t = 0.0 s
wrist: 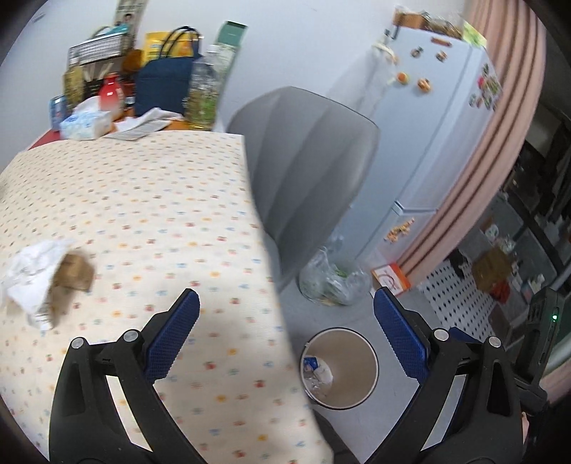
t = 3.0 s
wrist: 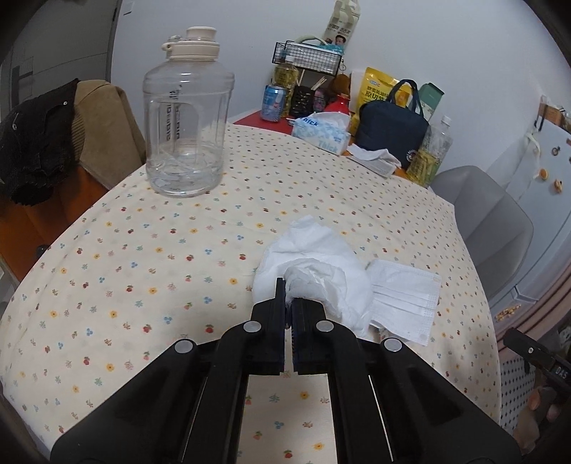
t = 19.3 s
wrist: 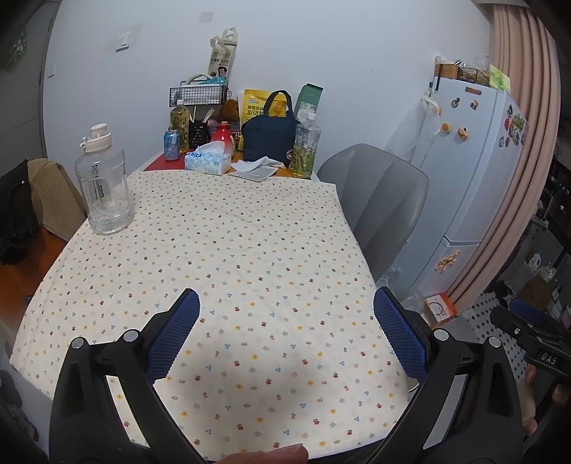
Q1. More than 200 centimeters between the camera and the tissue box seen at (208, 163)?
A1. No

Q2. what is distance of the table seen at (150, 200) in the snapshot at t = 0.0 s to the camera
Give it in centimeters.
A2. 27.5

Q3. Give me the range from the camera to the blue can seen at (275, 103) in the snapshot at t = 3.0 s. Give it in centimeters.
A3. 57.9

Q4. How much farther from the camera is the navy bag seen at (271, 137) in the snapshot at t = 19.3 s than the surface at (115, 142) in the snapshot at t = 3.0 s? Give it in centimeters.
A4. 41.9

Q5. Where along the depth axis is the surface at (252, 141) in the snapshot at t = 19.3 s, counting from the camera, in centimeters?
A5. 75.9

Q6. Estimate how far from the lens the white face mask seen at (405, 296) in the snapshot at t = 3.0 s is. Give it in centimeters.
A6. 20.3

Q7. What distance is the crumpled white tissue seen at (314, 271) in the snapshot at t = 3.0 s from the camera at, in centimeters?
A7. 12.5

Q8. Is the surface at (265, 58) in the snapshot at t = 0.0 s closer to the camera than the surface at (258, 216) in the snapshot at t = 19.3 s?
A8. No

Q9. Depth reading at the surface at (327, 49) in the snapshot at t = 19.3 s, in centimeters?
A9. 80.9

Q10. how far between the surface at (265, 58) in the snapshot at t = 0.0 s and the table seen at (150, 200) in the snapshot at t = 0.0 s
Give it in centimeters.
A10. 83.2

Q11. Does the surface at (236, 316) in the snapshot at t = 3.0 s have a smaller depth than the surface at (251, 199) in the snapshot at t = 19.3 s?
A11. Yes

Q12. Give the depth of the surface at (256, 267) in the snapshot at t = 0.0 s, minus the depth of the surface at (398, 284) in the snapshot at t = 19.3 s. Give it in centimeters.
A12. -100.5

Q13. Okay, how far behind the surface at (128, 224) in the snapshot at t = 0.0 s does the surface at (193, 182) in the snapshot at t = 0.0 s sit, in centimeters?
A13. 10.0

